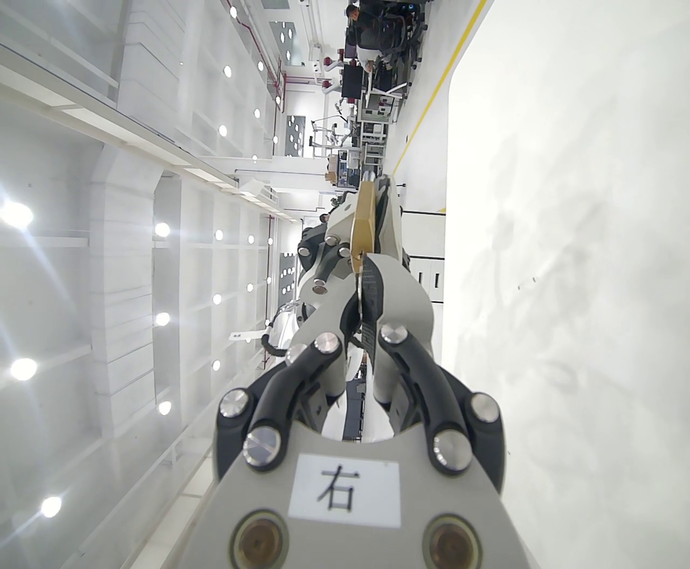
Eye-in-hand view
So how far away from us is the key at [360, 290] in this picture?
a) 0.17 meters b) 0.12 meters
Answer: b
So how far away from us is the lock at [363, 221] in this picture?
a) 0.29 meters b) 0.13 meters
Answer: b
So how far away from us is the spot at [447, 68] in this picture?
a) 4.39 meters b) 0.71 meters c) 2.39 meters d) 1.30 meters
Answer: c
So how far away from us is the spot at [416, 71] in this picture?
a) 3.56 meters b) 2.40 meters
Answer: a
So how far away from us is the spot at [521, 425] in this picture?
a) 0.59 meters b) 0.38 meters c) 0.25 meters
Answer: c
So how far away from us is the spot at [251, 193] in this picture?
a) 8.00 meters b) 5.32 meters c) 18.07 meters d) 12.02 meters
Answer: b
